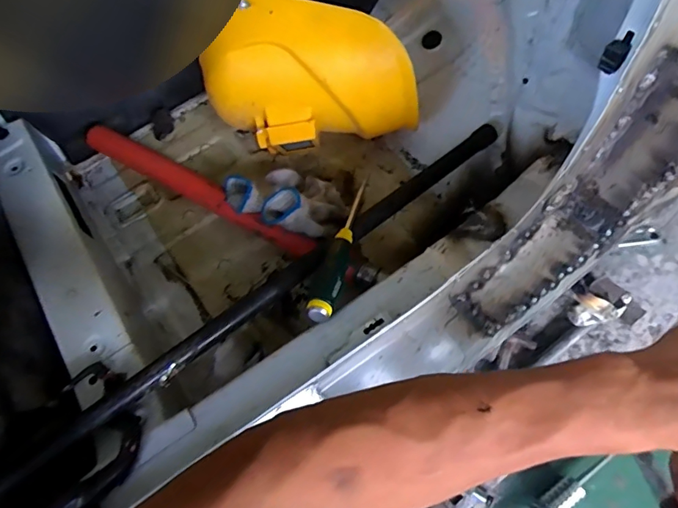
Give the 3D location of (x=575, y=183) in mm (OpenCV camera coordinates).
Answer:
(231, -69, 465)

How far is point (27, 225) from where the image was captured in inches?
26.39

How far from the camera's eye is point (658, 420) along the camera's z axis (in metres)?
0.27

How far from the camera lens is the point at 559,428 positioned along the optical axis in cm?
26.9

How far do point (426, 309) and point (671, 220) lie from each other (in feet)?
2.77

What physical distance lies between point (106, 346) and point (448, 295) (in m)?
0.39

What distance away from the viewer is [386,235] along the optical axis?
2.227ft

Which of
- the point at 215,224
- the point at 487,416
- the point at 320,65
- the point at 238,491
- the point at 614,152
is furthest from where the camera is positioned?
the point at 215,224

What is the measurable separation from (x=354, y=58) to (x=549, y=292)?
1.155 ft

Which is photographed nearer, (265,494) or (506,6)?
(265,494)

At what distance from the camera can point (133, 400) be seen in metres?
0.49

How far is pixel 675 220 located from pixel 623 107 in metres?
0.82

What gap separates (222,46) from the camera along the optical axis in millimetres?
572

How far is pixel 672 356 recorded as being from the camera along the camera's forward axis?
281mm

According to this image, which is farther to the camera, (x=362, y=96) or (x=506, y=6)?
(x=506, y=6)

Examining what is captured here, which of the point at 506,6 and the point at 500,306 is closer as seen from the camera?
the point at 500,306

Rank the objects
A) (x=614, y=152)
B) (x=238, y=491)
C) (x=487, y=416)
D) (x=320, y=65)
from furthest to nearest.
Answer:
(x=320, y=65) → (x=614, y=152) → (x=487, y=416) → (x=238, y=491)

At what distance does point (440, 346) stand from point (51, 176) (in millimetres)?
623

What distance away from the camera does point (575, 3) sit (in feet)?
2.12

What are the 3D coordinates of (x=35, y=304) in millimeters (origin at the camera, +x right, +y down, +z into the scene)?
(-378, 64, 592)

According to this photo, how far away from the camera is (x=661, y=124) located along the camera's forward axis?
395 mm

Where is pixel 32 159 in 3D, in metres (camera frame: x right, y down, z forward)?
(-0.463, -0.143, 0.719)

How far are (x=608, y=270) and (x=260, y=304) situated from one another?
80.6 cm
